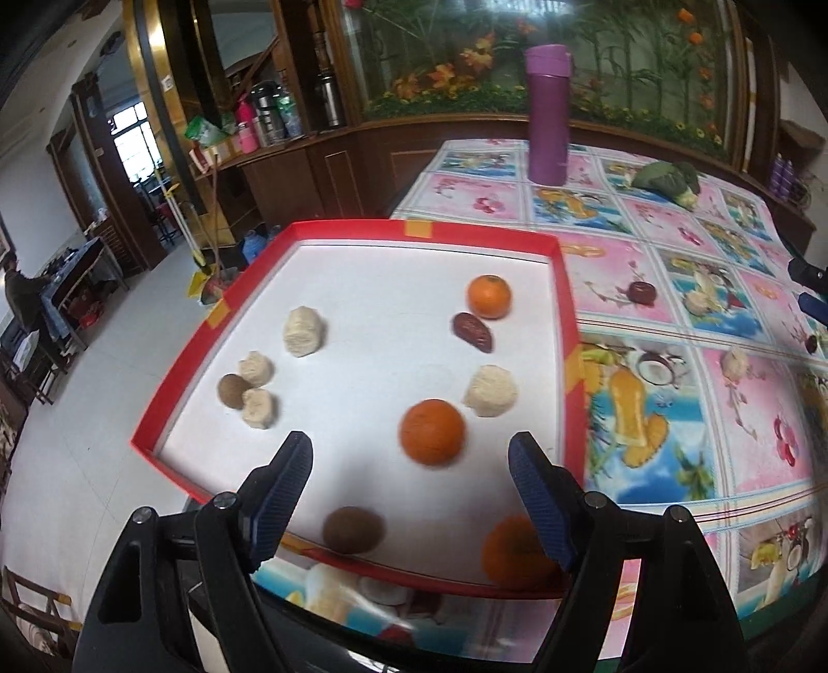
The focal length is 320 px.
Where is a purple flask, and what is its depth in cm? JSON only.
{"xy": [547, 114], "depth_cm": 32.1}
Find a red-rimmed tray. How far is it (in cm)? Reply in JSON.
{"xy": [562, 290], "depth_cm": 21.6}
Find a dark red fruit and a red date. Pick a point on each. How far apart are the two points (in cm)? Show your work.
Dark red fruit: pixel (642, 293), depth ~ 21.5 cm
Red date: pixel (472, 333), depth ~ 20.1 cm
Gap in the image plane ~ 16.0 cm
Depth gap = 21.5 - 20.1 = 1.4 cm
Straight-line distance = sqrt(gap in the image plane**2 + depth gap**2) = sqrt(16.0**2 + 1.4**2) = 16.1 cm
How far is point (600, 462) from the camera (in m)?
0.151
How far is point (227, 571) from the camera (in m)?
0.046
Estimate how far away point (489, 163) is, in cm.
47.6
